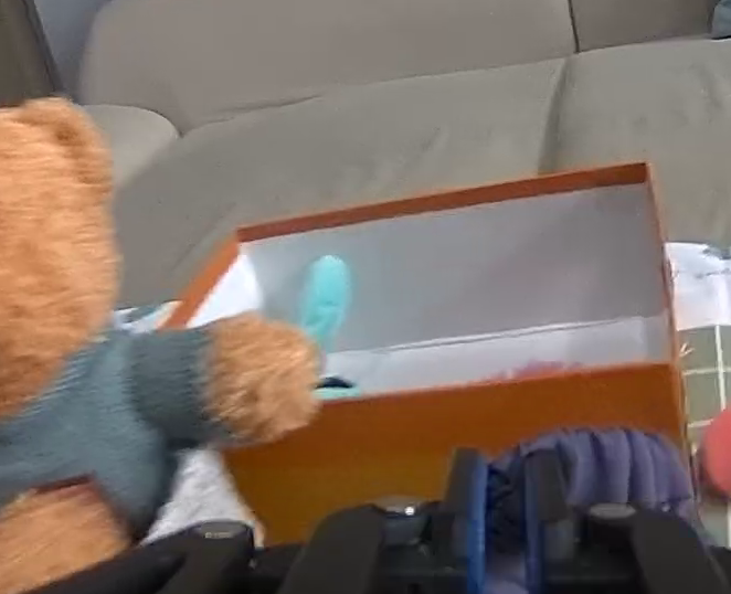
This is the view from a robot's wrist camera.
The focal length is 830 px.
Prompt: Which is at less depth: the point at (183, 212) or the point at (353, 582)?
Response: point at (353, 582)

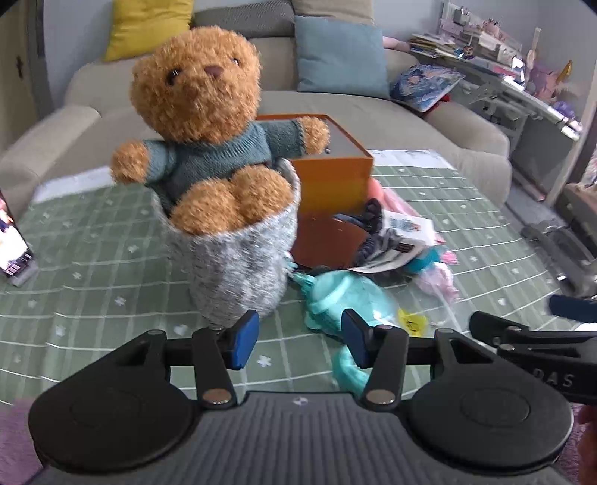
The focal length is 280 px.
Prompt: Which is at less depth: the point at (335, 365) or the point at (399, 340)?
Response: point at (399, 340)

